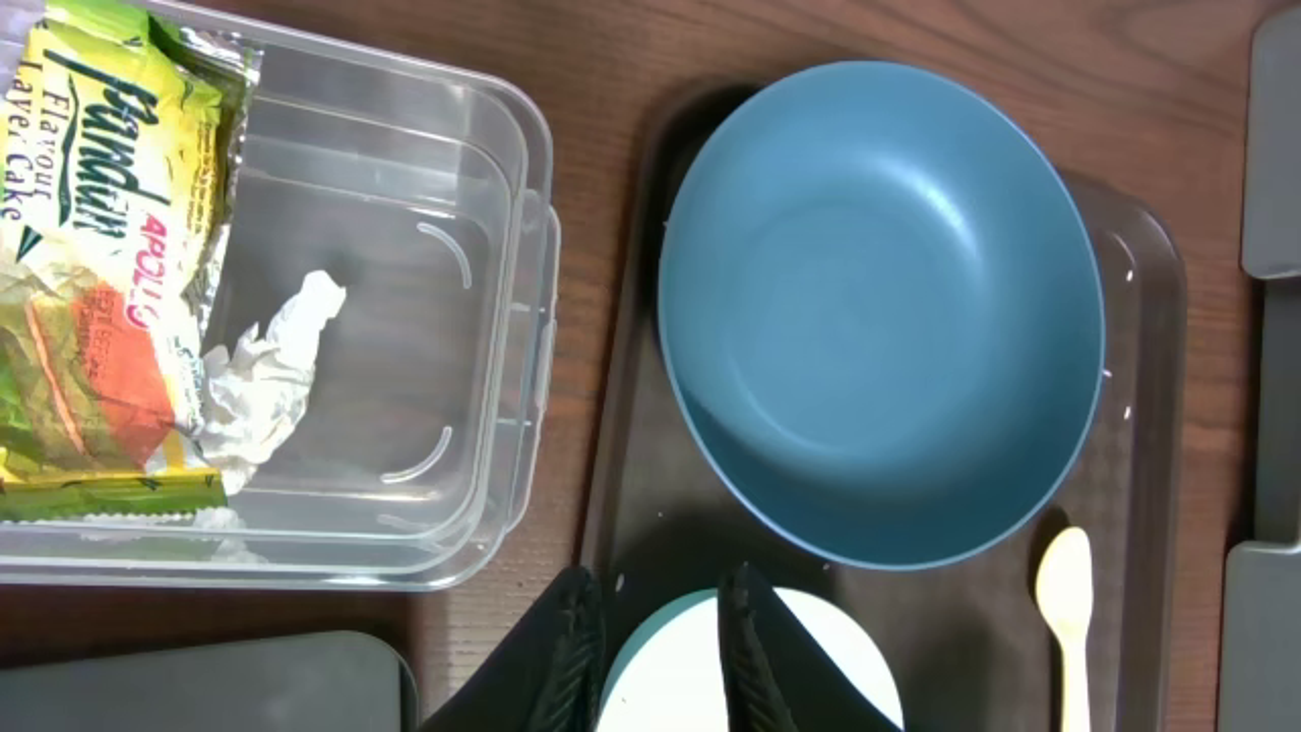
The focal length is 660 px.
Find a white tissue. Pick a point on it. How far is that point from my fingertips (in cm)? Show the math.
Where the fingertips would meet: at (648, 601), depth ≈ 9.5 cm
White tissue: at (255, 379), depth ≈ 20.9 cm
Forward = object depth - fingertip depth = 20.9 - 9.5 = 11.4 cm
Right of the fingertips ≈ -12.6 cm
Down from the fingertips ≈ -3.0 cm
Distance = √(forward² + right² + down²) = √(11.4² + (-12.6)² + (-3.0)²) = 17.3 cm
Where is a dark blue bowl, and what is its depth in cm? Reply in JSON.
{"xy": [883, 291], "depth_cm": 31.5}
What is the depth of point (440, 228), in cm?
26.5
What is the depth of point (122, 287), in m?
0.171
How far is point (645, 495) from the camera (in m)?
0.279
